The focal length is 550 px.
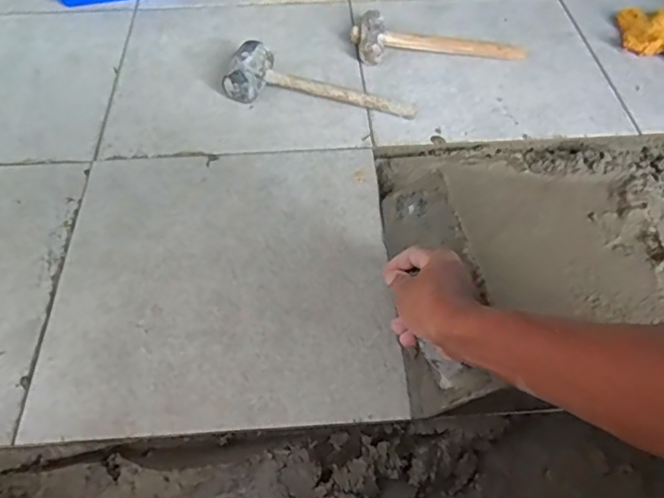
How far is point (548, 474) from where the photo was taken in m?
0.567

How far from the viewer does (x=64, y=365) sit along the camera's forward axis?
0.595 metres

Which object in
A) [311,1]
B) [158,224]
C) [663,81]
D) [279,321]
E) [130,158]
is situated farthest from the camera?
[311,1]

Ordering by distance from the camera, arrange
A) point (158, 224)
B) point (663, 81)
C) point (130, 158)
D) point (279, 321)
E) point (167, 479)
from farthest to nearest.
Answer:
point (663, 81) > point (130, 158) > point (158, 224) > point (279, 321) > point (167, 479)

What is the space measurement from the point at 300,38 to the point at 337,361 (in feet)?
2.058

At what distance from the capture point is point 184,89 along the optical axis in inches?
34.67

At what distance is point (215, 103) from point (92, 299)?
372 millimetres

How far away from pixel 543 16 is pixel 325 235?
0.661 m

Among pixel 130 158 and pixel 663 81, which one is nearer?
pixel 130 158

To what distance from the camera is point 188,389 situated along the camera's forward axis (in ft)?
1.892

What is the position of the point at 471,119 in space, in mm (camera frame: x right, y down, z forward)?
(213, -197, 835)

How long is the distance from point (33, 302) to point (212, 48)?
522 millimetres

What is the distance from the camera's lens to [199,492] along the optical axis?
1.727 feet

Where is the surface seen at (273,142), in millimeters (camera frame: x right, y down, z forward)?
(-86, -157, 803)

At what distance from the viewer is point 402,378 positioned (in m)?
0.579

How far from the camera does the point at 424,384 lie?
556 mm

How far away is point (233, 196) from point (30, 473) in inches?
15.42

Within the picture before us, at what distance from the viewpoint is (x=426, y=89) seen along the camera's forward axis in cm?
87.6

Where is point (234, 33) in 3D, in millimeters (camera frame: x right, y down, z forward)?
(-171, -380, 962)

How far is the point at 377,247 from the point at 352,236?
1.45 inches

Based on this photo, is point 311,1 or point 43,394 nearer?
point 43,394

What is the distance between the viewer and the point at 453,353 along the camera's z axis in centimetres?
46.3

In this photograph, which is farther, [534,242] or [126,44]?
[126,44]
